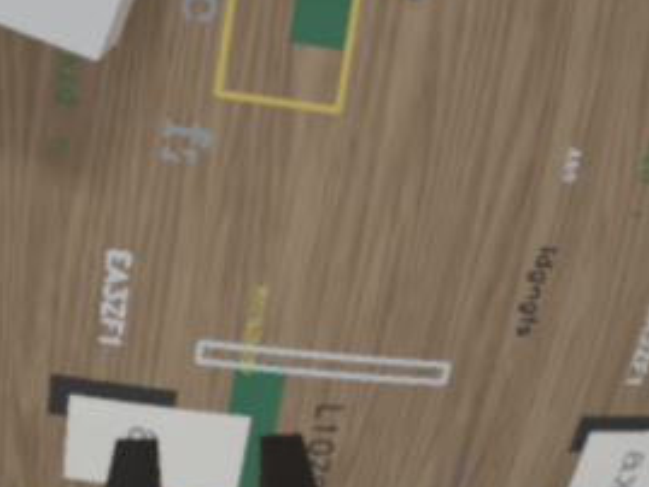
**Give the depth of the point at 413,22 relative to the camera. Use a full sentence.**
The estimated depth of the point at 413,22 from the camera is 200 millimetres.

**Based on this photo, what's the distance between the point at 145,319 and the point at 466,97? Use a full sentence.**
In the real scene, the point at 145,319 and the point at 466,97 are separated by 106 millimetres, point to point.

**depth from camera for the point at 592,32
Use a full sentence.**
The range from the camera to the point at 592,32 is 209 millimetres.

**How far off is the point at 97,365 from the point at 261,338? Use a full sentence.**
A straight line from the point at 261,338 to the point at 97,365 would be 47 millimetres long.

